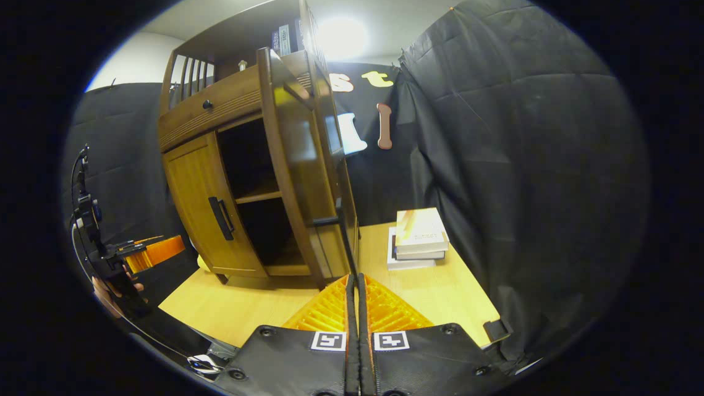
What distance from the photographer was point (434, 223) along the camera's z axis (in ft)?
2.076

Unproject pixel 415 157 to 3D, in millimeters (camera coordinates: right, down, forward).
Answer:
(404, -295, 1197)

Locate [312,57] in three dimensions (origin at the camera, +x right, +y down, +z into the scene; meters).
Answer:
(-0.090, -0.357, 0.330)

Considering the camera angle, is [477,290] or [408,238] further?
[408,238]

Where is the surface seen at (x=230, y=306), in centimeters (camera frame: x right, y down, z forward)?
(-41.6, 42.6, 48.4)

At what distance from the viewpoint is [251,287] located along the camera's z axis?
0.599 metres

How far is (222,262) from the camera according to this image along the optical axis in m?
0.544

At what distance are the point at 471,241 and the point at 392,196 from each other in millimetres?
563

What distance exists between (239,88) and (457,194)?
3.743ft

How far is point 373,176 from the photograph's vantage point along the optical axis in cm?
109.9

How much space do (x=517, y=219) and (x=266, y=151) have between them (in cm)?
108.8

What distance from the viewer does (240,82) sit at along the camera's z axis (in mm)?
340

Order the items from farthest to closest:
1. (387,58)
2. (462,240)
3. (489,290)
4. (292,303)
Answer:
(387,58)
(462,240)
(489,290)
(292,303)

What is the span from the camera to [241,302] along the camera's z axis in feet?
1.680

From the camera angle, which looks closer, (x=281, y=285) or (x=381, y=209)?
(x=281, y=285)

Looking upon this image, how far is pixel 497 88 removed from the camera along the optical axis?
1.598ft

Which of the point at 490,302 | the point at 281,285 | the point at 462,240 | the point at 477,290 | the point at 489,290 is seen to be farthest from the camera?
the point at 462,240

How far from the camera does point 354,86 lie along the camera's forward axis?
109.1cm

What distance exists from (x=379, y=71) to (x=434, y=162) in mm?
902

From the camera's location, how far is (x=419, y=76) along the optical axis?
1002 millimetres

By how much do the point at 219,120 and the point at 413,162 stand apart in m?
1.098

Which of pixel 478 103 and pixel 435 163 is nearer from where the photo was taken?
pixel 478 103

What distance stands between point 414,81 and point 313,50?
1079mm
